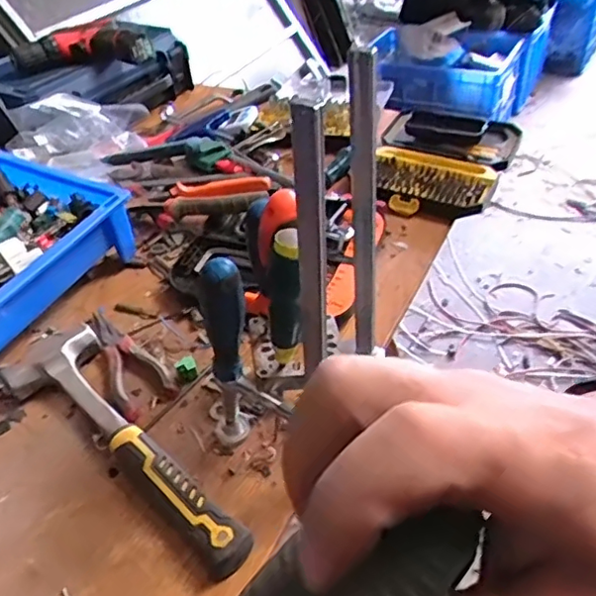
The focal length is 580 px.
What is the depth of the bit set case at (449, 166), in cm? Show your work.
Opposite edges: (376, 154), (516, 154)
True size across the view ≈ 19.1 cm
Apparent size = 516 - 376 = 140 px
Depth = focal length × true size / apparent size = 580 × 19.1 / 140 = 79.1 cm
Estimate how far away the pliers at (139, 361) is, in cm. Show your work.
Opposite edges: (92, 315), (174, 397)
True size across the view ≈ 11.8 cm
Apparent size = √((174 - 92)² + (397 - 315)²) = 116 px
Depth = focal length × true size / apparent size = 580 × 11.8 / 116 = 59.0 cm
